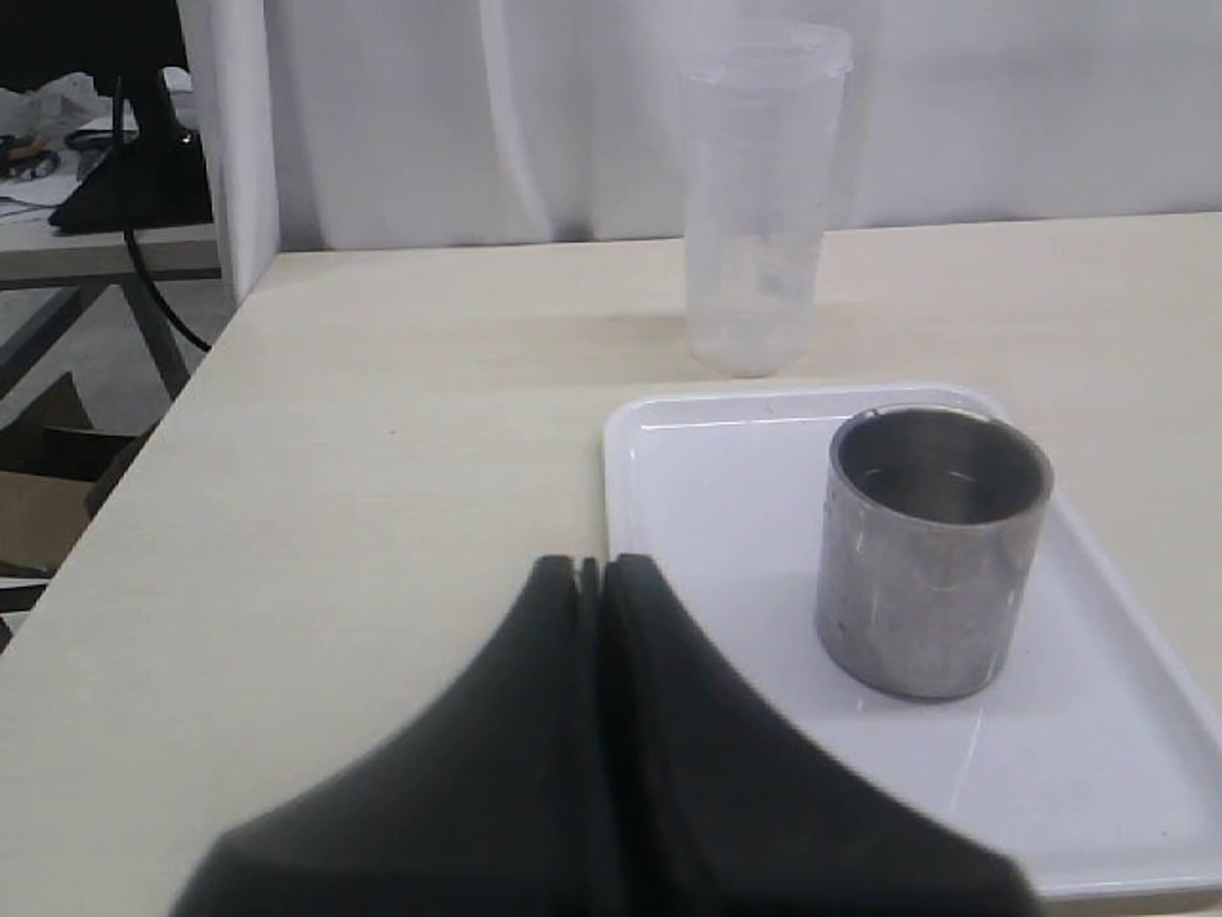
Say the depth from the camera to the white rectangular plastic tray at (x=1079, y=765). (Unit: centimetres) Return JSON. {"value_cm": 31}
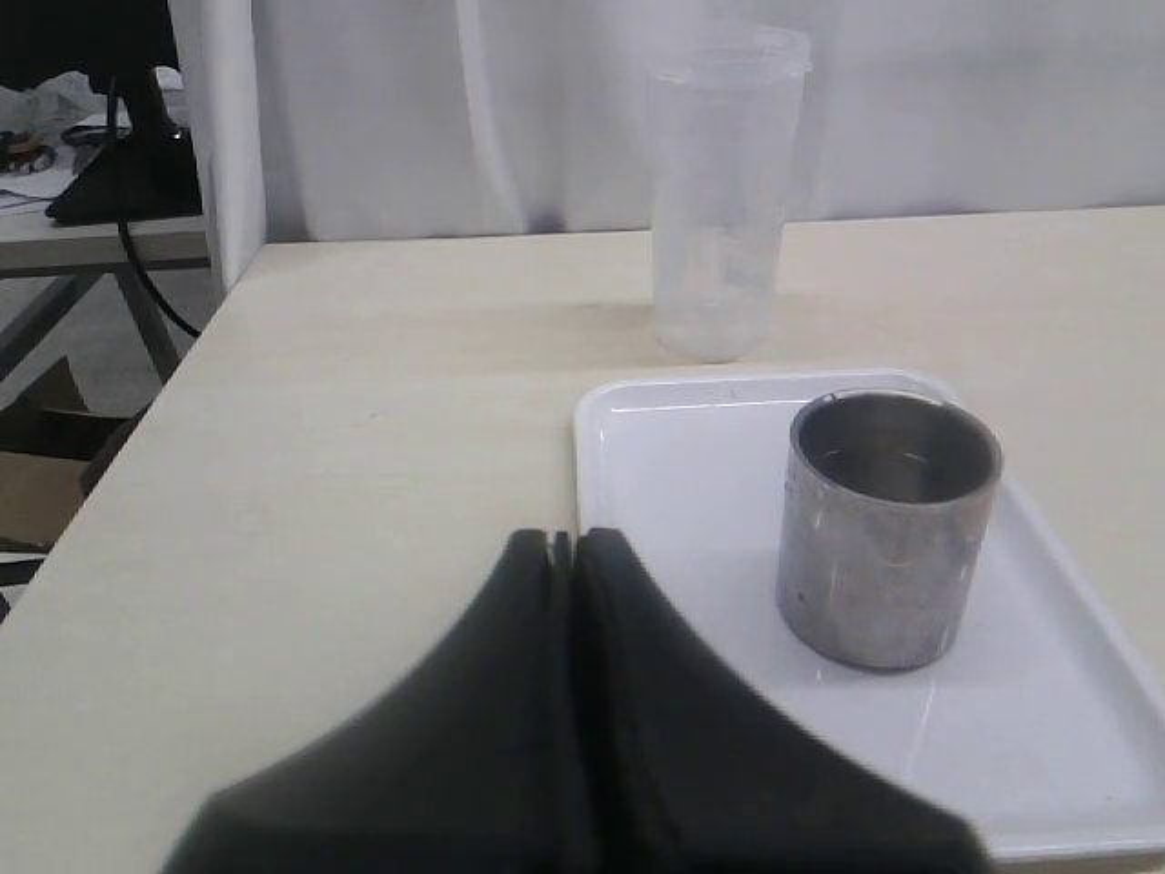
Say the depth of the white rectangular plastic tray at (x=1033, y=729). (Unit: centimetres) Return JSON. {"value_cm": 31}
